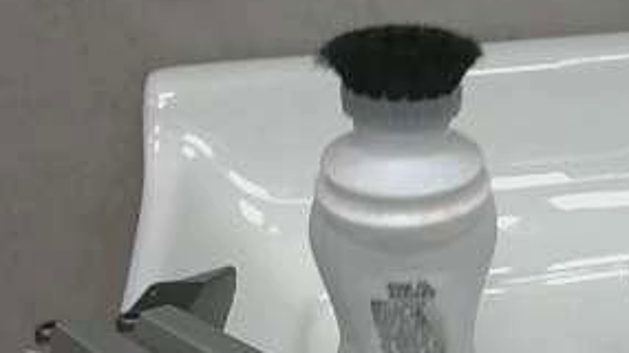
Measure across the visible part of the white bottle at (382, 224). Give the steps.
Actual size ≈ 4.1 cm
Edges: (309, 237), (492, 206)
Size in the image = √((492 - 309)² + (237 - 206)²) = 186 px
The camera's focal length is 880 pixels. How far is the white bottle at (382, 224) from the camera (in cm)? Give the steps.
Depth = focal length × actual size / size in the image = 880 × 4.1 / 186 = 19.4 cm
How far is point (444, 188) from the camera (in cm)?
18.4
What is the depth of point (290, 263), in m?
0.335
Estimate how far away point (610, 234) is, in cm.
36.0
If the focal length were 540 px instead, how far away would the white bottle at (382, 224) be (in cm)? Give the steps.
Depth = focal length × actual size / size in the image = 540 × 4.1 / 186 = 11.9 cm
